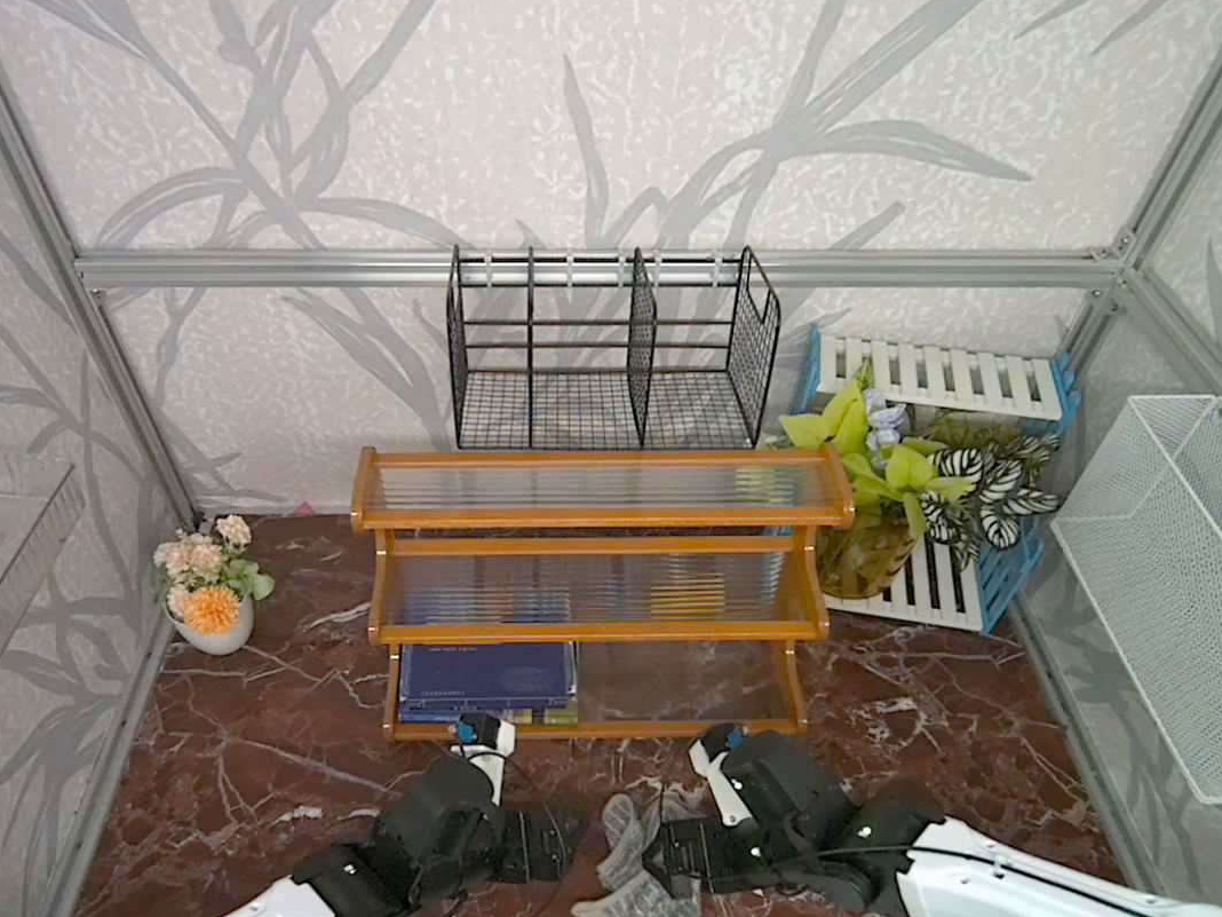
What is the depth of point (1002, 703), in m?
1.031
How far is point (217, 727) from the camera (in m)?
1.011
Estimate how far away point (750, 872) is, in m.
0.726
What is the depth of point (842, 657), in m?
1.077
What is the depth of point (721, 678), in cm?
105.2
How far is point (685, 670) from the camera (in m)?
1.061
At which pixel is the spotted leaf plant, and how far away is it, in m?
(1006, 491), 0.899 m
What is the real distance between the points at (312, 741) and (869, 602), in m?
0.728
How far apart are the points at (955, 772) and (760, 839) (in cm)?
39.0
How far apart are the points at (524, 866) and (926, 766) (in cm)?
52.6
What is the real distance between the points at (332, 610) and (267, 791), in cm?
26.1
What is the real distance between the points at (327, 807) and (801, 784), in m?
0.537
